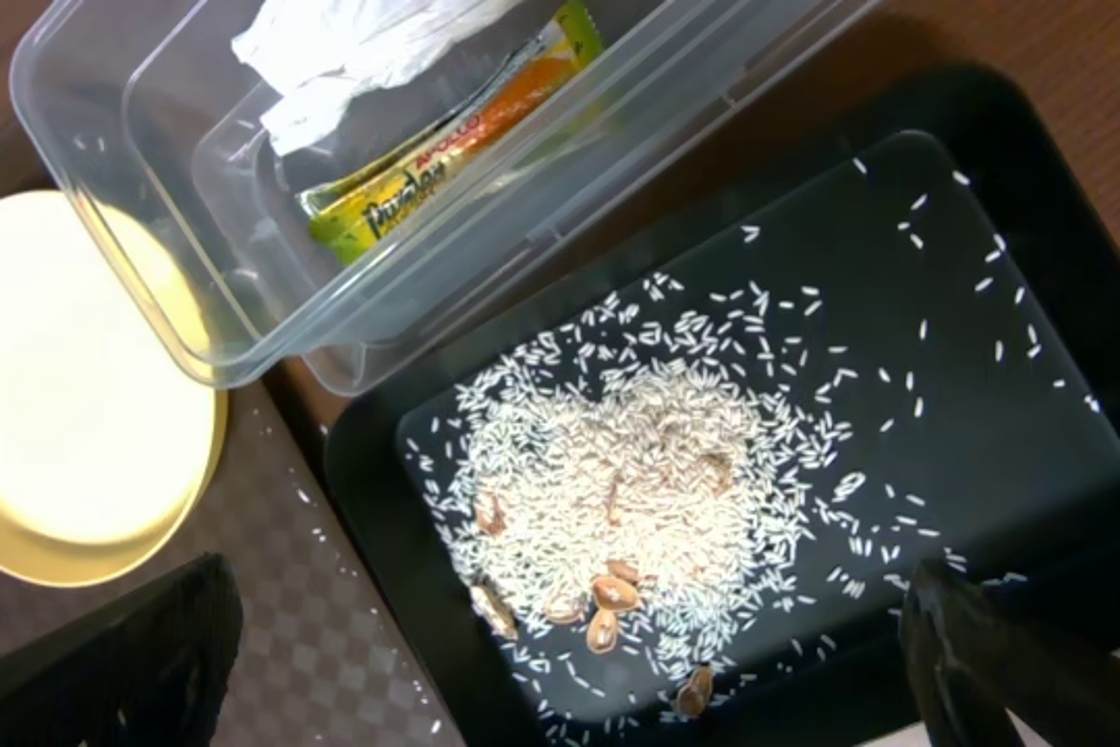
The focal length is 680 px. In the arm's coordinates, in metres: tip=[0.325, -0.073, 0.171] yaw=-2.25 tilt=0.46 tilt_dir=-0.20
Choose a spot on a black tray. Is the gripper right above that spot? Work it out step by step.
Black tray: at (1096, 511)
Going straight down, the gripper lands at: (663, 449)
Offset right in the picture ~ 0.150 m
Offset up in the picture ~ -0.016 m
Picture right, in the arm's axes = (cos(yaw), sin(yaw)) = (cos(-2.25), sin(-2.25)) = (-0.628, -0.778)
Picture up, in the arm's axes = (-sin(yaw), cos(yaw)) = (0.778, -0.628)
Move = offset right * picture right + offset up * picture up = 0.150 * (-0.628, -0.778) + (-0.016) * (0.778, -0.628) = (-0.107, -0.107) m
New position = tip + move = (0.325, -0.073) + (-0.107, -0.107) = (0.218, -0.180) m
Distance to move = sqrt((-0.107)**2 + (-0.107)**2) = 0.151 m
Lined up (within 0.02 m)? 0.151 >= 0.02, so no
